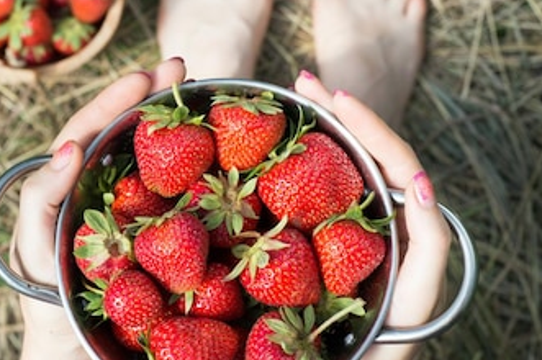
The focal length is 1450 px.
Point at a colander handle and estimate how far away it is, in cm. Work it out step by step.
Position in the image: (459, 295)
Edge pixels: (421, 341), (462, 223)
Apparent size = √((462 - 421)² + (341 - 223)²) = 125 px
Real size ≈ 6.0 cm
Depth = focal length · real size / apparent size = 1450 · 6.0 / 125 = 69.6 cm
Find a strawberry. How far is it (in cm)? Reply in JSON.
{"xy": [289, 351], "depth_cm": 68.7}
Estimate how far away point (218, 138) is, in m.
0.732
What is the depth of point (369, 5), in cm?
100.6
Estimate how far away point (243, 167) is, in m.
0.732
